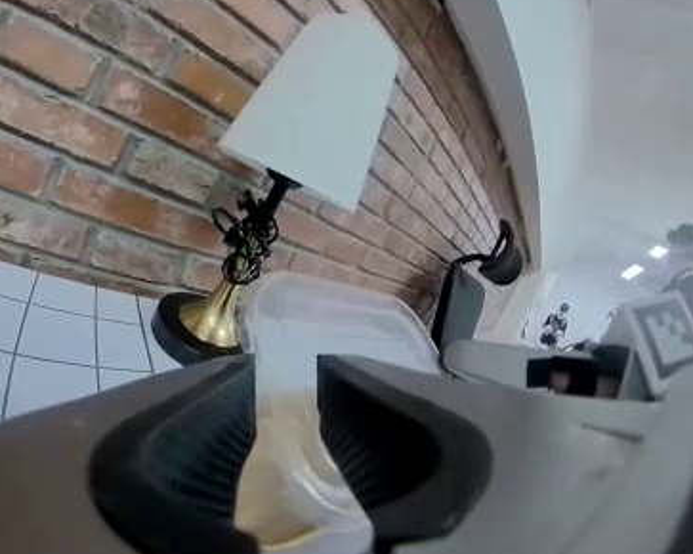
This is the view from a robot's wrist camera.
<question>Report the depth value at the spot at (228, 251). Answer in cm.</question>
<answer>39.3 cm</answer>
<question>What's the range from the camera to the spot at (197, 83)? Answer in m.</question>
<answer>0.249 m</answer>
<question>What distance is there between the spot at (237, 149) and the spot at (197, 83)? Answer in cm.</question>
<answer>14.1 cm</answer>
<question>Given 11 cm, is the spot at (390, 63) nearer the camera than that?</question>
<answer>no</answer>
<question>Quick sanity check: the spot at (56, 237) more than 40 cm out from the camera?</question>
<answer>no</answer>
